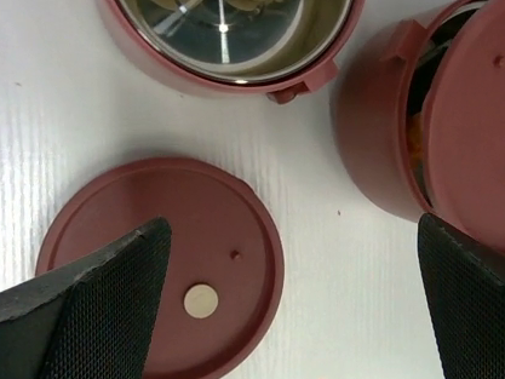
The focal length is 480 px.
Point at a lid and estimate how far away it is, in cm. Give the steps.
Position in the image: (221, 294)
Opposite edges: (98, 176), (249, 354)
Span in pixels = √((249 − 98)² + (354 − 176)²) = 233 px
True span ≈ 14.4 cm
Distance from the camera = focal length × true span / span in pixels = 480 × 14.4 / 233 = 29.7 cm
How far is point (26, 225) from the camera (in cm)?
26.7
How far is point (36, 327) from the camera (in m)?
0.074
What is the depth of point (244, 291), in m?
0.309
